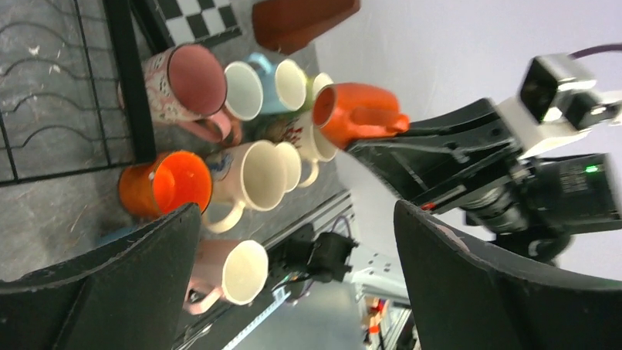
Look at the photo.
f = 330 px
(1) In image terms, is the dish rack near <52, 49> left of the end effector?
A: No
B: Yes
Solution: B: Yes
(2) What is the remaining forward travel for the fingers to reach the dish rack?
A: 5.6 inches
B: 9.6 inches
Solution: B: 9.6 inches
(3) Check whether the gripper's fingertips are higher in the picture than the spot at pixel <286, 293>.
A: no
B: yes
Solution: B: yes
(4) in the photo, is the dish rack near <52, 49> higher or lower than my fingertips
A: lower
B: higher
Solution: B: higher
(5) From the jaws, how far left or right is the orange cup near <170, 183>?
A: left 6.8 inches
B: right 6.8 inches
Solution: A: left 6.8 inches
